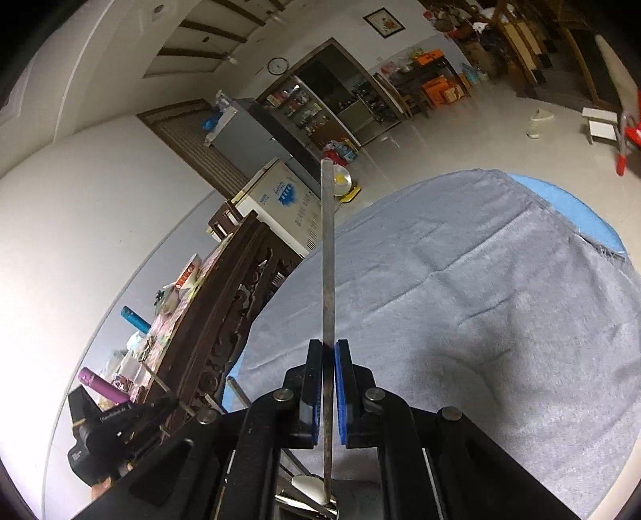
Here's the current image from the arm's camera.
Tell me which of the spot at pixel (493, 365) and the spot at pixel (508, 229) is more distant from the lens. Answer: the spot at pixel (508, 229)
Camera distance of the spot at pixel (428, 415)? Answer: about 6.9 cm
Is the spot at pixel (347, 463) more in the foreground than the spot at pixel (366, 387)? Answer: no
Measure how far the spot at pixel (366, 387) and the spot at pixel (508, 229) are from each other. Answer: about 37.6 cm
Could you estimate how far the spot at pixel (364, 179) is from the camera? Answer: about 279.0 cm
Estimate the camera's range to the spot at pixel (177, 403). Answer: about 25.2 cm
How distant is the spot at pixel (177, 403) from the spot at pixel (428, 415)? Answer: about 31.5 cm
